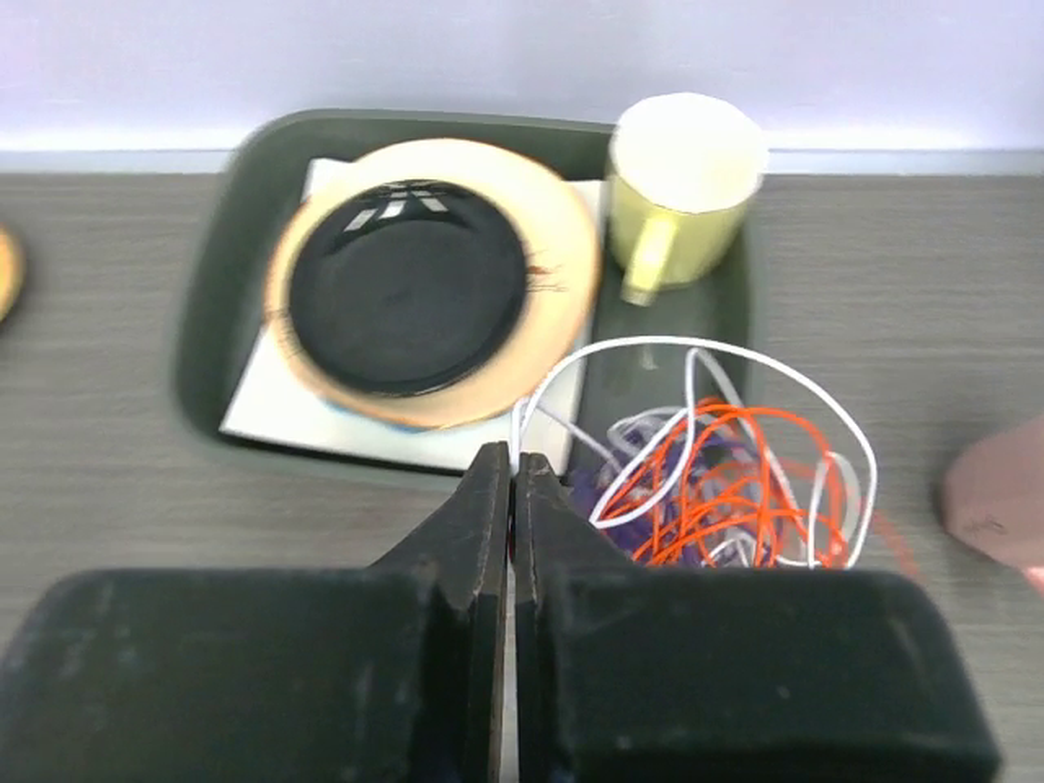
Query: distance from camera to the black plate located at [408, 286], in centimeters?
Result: 39.7 centimeters
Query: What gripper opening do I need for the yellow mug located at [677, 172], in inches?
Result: 3.1 inches
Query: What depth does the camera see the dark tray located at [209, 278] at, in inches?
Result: 16.1 inches
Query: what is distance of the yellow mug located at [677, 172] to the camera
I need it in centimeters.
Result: 35.3 centimeters
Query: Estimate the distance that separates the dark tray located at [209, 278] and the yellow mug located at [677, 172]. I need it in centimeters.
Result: 29.7 centimeters
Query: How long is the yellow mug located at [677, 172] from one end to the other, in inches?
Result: 4.4 inches
